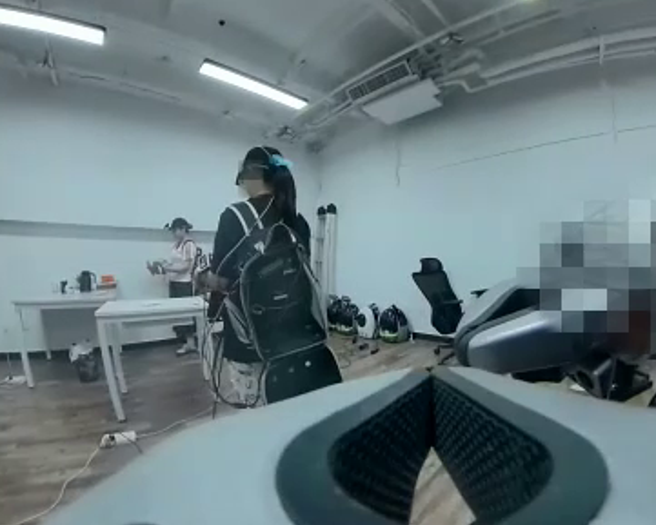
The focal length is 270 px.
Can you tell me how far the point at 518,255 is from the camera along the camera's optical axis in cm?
235.6

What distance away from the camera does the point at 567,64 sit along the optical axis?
1.463m

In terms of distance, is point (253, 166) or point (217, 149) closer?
point (253, 166)

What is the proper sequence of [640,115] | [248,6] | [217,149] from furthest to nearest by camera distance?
[217,149], [248,6], [640,115]

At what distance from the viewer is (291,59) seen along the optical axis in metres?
3.125

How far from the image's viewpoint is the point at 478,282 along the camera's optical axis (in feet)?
9.001

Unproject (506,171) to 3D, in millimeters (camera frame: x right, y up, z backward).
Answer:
(1871, 990, -2416)

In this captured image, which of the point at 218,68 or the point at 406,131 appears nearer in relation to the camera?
the point at 218,68

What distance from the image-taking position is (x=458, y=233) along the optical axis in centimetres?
292.9

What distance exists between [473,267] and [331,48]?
3187mm

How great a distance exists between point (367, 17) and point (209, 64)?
1.699 meters

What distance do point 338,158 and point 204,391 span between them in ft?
12.993

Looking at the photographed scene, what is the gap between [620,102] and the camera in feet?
4.407

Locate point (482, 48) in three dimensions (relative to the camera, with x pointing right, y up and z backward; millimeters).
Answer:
(1501, 2353, -2112)

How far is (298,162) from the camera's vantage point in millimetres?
5016

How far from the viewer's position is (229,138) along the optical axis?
433.1 centimetres

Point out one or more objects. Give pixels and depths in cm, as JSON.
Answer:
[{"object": "person", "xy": [249, 218], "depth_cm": 109.8}]

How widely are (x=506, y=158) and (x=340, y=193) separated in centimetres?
285.1
